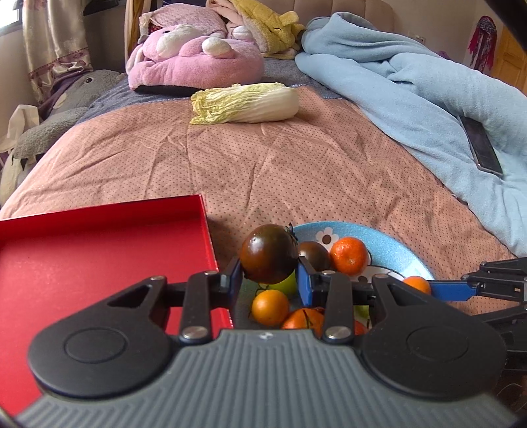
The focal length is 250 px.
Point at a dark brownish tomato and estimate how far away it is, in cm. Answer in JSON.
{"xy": [268, 254], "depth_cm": 13.2}
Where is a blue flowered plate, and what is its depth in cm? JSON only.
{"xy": [392, 245], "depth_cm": 24.4}
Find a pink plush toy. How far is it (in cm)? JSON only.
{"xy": [194, 56], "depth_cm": 48.0}
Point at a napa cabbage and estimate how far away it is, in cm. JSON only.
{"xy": [245, 104], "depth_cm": 42.3}
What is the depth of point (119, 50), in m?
1.299
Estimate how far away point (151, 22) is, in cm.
84.6
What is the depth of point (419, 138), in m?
0.397
